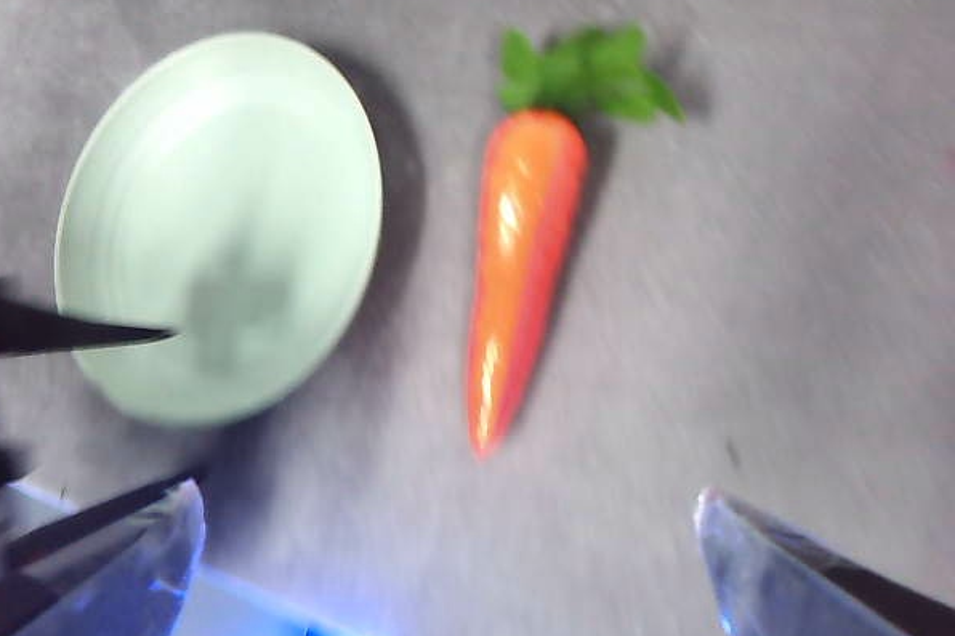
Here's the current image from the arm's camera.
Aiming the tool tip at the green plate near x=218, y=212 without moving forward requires 0.127m to the left and 0.010m up.
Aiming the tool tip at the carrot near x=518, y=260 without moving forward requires 0.026m to the right and 0.008m up.
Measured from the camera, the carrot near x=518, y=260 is 0.294m away.
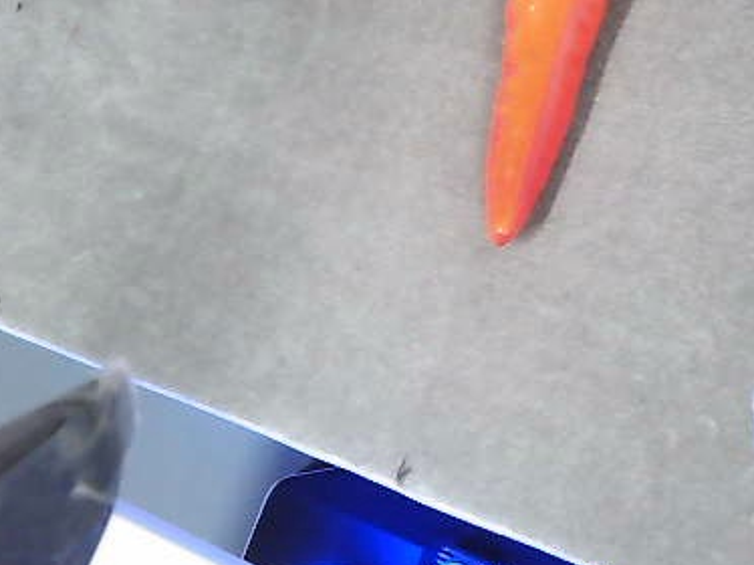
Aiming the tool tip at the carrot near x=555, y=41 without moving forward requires 0.039m to the right and 0.012m up.
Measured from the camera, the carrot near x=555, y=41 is 0.339m away.
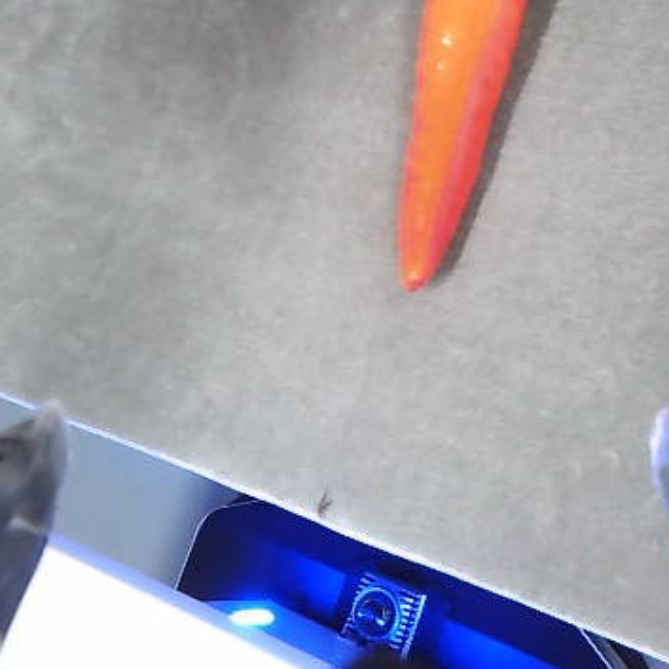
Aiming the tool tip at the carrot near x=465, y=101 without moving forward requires 0.039m to the right and 0.012m up.
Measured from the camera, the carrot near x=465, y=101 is 0.338m away.
